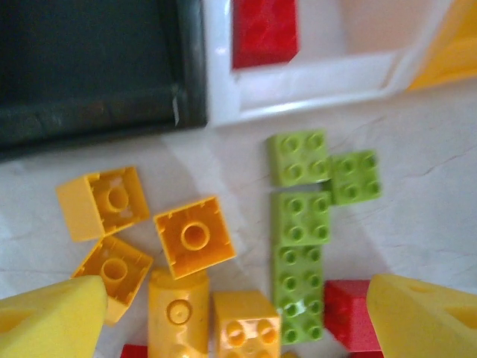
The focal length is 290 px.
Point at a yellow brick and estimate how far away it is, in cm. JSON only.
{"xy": [177, 322], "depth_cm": 14.6}
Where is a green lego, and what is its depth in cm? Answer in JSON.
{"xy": [297, 153], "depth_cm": 17.3}
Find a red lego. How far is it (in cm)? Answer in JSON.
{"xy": [265, 37], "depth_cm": 14.6}
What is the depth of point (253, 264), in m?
0.19
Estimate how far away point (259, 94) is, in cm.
14.8
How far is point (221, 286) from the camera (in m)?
0.18
